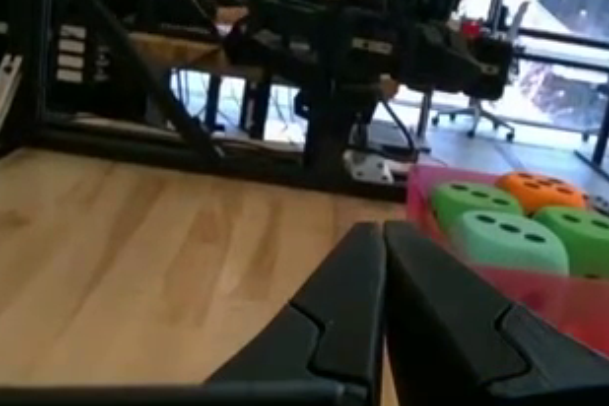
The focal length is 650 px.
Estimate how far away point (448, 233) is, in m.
0.532
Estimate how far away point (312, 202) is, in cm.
73.9
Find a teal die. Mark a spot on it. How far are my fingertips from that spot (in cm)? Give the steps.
Where the fingertips would meet: at (395, 257), depth ≈ 10.9 cm
Teal die: at (501, 239), depth ≈ 48.9 cm
Ahead = object depth − fingertip depth = 48.9 − 10.9 = 38.0 cm
Right of the fingertips ≈ 11.8 cm
Down from the fingertips ≈ 5.1 cm
Total distance = √(ahead² + right² + down²) = √(38.0² + 11.8² + 5.1²) = 40.1 cm
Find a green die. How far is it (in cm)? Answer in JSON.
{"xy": [458, 198], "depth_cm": 57.1}
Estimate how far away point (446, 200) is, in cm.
57.1
